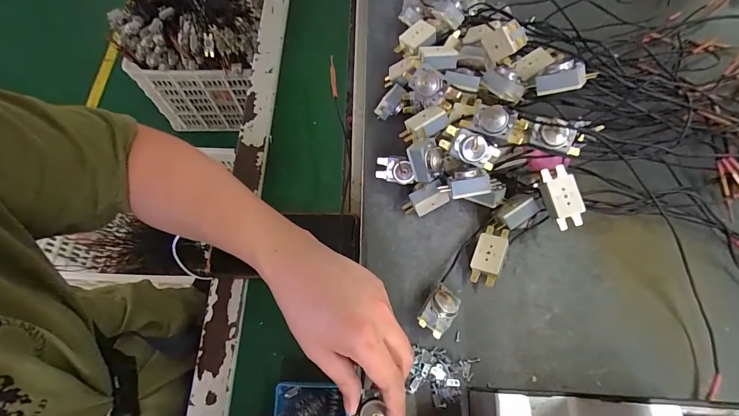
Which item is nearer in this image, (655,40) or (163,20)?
(655,40)

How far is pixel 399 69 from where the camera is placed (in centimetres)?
45.9

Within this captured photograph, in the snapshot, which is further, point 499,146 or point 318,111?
point 318,111

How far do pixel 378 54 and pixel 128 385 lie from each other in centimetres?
47.3

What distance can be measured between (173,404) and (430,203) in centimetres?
32.9

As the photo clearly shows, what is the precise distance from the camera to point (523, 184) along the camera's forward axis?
15.61 inches

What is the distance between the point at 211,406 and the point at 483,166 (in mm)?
355

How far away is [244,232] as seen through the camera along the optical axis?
11.73 inches

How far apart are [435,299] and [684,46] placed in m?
0.514

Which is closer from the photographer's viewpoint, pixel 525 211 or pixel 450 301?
pixel 450 301

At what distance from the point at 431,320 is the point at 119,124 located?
0.323m

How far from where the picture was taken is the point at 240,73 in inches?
39.94

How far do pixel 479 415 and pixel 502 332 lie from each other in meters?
0.079

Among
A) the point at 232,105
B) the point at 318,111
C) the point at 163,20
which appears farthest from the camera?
the point at 232,105

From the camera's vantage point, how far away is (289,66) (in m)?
0.519

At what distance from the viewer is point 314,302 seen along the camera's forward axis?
0.263 metres

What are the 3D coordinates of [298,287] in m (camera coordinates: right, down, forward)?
(-0.052, 0.058, 0.269)

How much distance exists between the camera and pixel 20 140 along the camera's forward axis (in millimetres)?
256

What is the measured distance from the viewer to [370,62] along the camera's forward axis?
51.1 centimetres

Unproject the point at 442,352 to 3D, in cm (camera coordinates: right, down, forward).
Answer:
(6.8, 13.5, 34.6)

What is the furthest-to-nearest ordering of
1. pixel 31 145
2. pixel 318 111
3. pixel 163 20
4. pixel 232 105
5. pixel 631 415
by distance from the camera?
pixel 232 105, pixel 163 20, pixel 318 111, pixel 31 145, pixel 631 415

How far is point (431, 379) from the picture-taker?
336 mm

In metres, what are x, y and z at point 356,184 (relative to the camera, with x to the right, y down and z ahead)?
(-0.016, -0.029, 0.453)
